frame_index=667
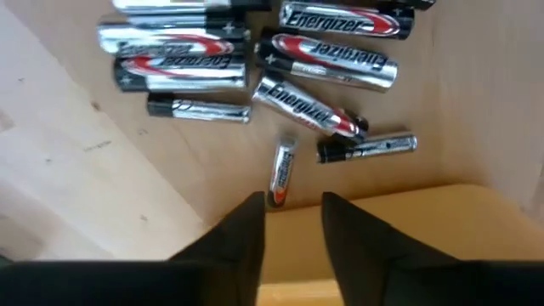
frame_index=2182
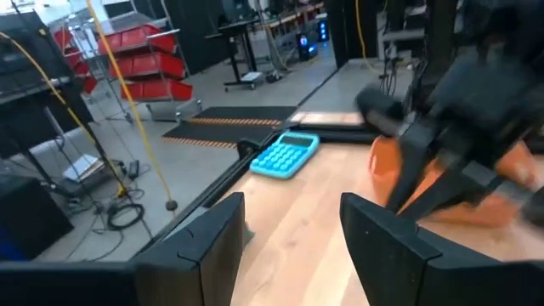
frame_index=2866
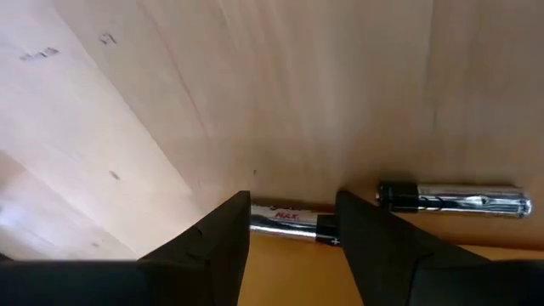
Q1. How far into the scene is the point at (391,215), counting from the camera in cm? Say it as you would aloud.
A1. eight centimetres

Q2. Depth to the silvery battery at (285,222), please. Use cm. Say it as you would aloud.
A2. eleven centimetres

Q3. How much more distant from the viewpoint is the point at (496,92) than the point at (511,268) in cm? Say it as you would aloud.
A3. three centimetres

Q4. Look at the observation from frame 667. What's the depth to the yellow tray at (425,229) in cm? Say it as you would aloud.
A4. eleven centimetres

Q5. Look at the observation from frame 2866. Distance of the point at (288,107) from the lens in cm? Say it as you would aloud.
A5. nine centimetres

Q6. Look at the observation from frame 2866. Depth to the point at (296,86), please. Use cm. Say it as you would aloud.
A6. eight centimetres

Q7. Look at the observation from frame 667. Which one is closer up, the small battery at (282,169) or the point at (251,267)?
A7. the point at (251,267)

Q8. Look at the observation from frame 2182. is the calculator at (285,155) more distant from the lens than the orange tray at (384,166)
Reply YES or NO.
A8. YES

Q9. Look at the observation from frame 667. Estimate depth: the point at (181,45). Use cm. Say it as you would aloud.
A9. nine centimetres

